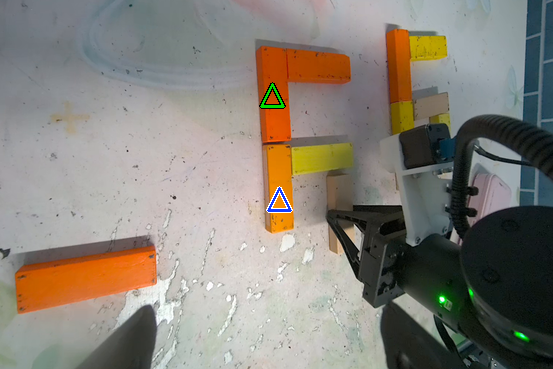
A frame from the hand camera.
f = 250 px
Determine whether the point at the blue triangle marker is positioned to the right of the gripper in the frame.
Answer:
yes
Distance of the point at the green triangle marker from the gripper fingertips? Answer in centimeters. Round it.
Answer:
20
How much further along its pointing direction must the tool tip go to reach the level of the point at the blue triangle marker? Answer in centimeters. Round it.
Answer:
16
